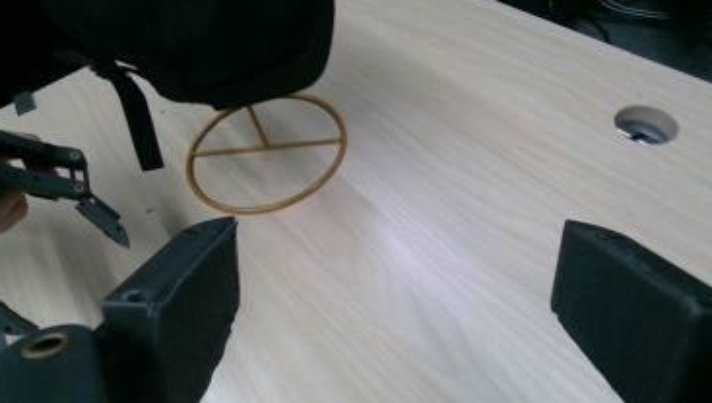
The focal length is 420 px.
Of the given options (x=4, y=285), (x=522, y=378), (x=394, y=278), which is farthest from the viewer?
(x=4, y=285)

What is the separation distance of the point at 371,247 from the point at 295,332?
0.086m

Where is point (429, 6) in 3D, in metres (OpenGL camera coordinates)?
(0.092, 0.243, -0.529)

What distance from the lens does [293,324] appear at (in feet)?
0.991

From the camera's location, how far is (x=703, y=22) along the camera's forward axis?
139.4 cm

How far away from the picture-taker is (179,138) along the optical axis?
1.460 feet

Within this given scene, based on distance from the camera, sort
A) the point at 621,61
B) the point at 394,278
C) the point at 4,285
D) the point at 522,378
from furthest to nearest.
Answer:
the point at 621,61
the point at 4,285
the point at 394,278
the point at 522,378

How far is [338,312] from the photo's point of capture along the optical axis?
0.993 feet

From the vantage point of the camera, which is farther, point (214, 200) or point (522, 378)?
point (214, 200)

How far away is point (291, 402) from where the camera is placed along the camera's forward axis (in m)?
0.270

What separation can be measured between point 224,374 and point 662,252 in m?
0.318

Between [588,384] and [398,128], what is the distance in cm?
25.8

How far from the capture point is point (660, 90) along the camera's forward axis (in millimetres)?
391

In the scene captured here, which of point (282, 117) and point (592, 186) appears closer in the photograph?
point (592, 186)

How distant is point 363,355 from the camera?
282 mm

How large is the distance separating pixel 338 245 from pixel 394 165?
0.305 ft

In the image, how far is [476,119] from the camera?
399mm

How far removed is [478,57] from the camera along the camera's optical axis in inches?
17.95

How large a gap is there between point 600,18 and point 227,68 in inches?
68.28

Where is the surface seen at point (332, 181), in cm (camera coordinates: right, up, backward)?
(-2.1, 1.8, -37.8)

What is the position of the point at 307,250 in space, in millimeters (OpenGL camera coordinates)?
(-39, -40, -338)

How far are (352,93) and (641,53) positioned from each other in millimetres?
1410
